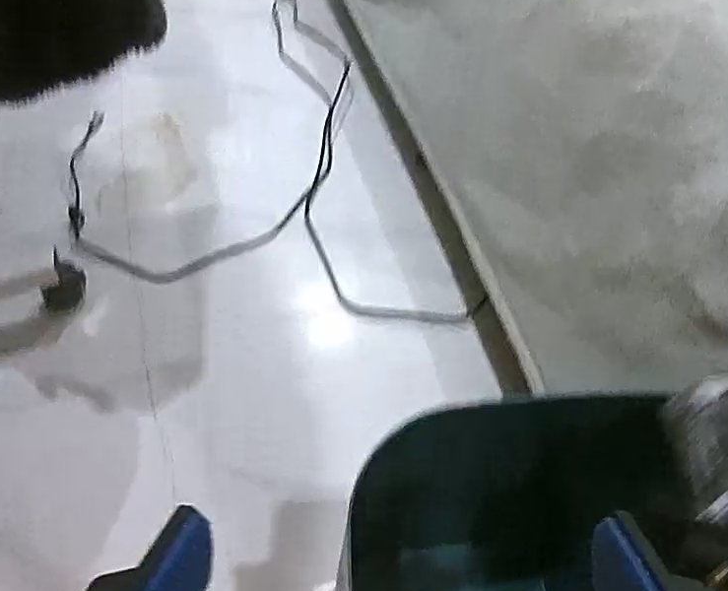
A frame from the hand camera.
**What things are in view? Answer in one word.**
Cables, floor, wall, bin, gripper

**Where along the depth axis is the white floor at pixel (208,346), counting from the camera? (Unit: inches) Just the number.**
22.6

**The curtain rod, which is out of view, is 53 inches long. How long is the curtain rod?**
The curtain rod is 53 inches long.

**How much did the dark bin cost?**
Can't tell from a photo.

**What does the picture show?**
A gripper is over a dark green bin on a shiny white floor, with thin dark cables lying beside a grey wall.

